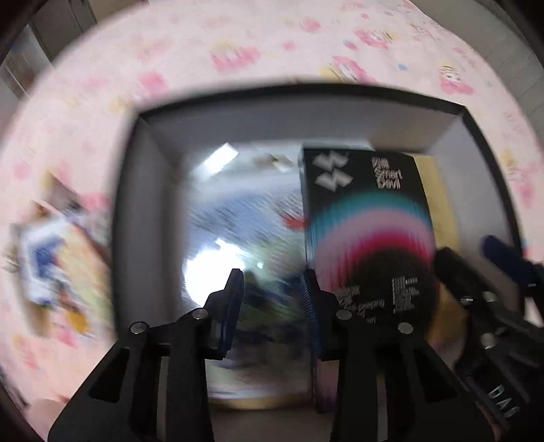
<question>Report the depth value at the spot at (374, 281).</question>
<answer>11.2cm</answer>
<question>Depth estimate for the spot at (332, 308), please.</question>
<answer>8.3cm</answer>
<question>The spot at (176, 134) — depth?</question>
<answer>13.8cm</answer>
